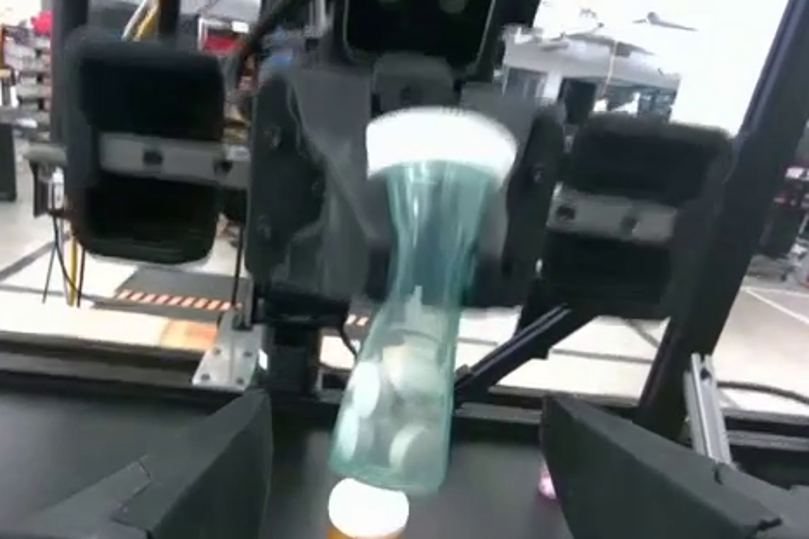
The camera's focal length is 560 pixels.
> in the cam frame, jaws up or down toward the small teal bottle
Up, in the camera frame.
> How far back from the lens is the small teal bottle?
That's 10.5 cm.
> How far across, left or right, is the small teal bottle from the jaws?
0.5 cm right or so.
